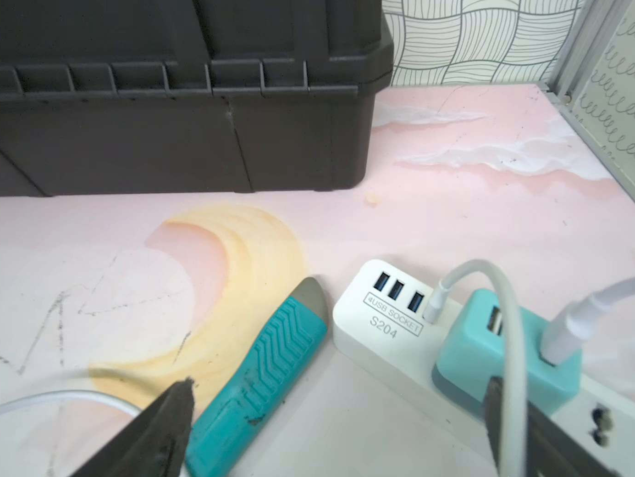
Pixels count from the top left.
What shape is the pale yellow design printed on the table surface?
It is a crescent moon shape.

Is the power strip located at (378, 334) nearer to the camera than the surface at (167, 176), or the other way round?
It looks like the power strip located at (378, 334) is nearer.

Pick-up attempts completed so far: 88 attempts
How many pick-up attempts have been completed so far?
So far, 88 attempts have been completed.

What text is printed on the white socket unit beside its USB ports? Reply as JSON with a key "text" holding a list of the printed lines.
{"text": ["4USB SOCKET", "S204"]}

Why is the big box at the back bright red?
It isn't red; it's black.

What depth does the camera see the surface at (353, 133) at? I need it in inches.
Approximately 8.9 in.

